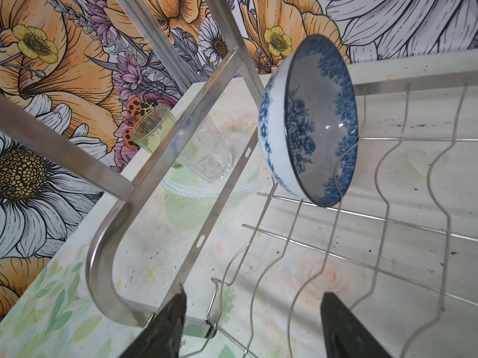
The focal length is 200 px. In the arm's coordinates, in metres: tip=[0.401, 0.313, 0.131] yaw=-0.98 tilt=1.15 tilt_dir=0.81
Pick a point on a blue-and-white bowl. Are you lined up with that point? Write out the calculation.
Blue-and-white bowl: at (308, 108)
Going straight down, the gripper lands at: (309, 324)
Error right in the image ≈ 0.047 m
Error up in the image ≈ 0.161 m
Image right, in the arm's axes = (cos(yaw), sin(yaw)) = (cos(-0.98), sin(-0.98)) = (0.557, -0.830)
Image up, in the arm's axes = (-sin(yaw), cos(yaw)) = (0.830, 0.557)
Move = error right · image right + error up · image up = 0.047 · (0.557, -0.830) + 0.161 · (0.830, 0.557) = (0.160, 0.051) m
Goal = tip + move = (0.401, 0.313) + (0.160, 0.051) = (0.561, 0.364) m
Distance to move = √(0.160² + 0.051²) = 0.168 m
Lined up (within 0.02 m)? 0.168 ≥ 0.02, so no
